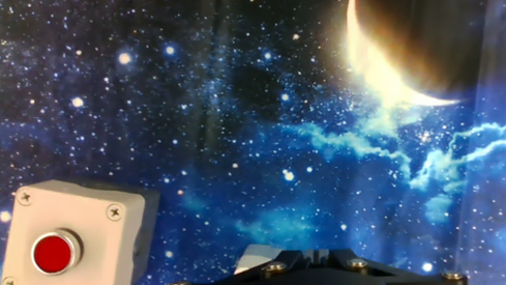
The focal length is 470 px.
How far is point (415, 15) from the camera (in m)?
0.408
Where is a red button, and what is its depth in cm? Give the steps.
Position in the image: (73, 241)
Edge pixels: (51, 232), (61, 273)
Apparent span = √((61 - 51)² + (273 - 232)²) = 42 px
Real span ≈ 2.7 cm
Distance from the camera = focal length · real span / apparent span = 470 · 2.7 / 42 = 30.2 cm
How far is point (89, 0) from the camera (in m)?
0.396
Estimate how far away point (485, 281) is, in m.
0.413
